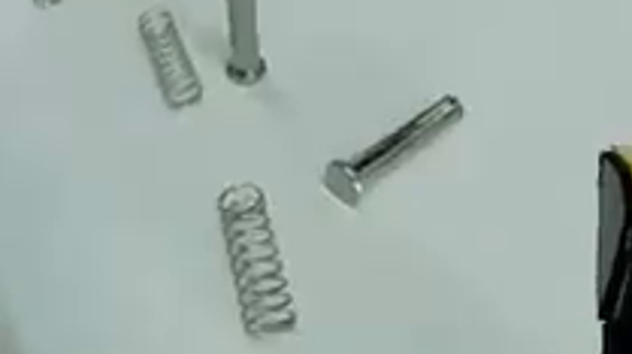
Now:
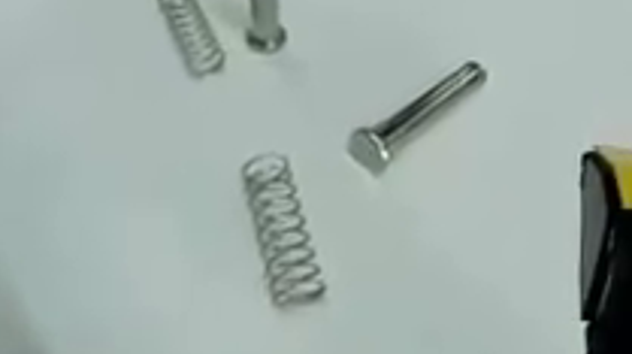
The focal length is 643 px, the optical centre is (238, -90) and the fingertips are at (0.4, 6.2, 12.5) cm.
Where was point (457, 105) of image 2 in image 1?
[434, 138]
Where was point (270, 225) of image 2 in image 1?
[244, 254]
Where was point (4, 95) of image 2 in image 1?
out of view
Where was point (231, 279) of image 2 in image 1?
[209, 307]
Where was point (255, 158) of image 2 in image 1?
[231, 189]
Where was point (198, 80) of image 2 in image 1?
[176, 111]
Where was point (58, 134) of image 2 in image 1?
[42, 160]
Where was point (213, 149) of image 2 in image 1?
[190, 180]
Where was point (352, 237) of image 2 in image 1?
[326, 267]
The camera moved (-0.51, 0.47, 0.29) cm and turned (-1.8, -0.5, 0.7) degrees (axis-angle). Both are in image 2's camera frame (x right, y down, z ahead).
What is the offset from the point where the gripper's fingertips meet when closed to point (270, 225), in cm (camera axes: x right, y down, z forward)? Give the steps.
Same point in image 1: (244, 254)
Lens distortion: too large to triangulate
Depth ~ 18.6 cm
Right of the camera ~ 1.0 cm
Down from the camera ~ 10.0 cm
From the fingertips = (right, down, depth) - fingertips = (1.0, 10.0, 18.6) - (0.4, 6.2, 12.5) = (0.6, 3.8, 6.1) cm
If I closed now, would that point be between the fingertips? no
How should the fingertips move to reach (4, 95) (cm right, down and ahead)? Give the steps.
Same point in image 1: out of view, so can't triangulate
Depth ~ 24.6 cm
Right of the camera ~ -9.7 cm
Down from the camera ~ 7.7 cm
From the fingertips = (right, down, depth) - fingertips = (-9.7, 7.7, 24.6) - (0.4, 6.2, 12.5) = (-10.1, 1.5, 12.1) cm
If I closed now, would that point be between the fingertips? no
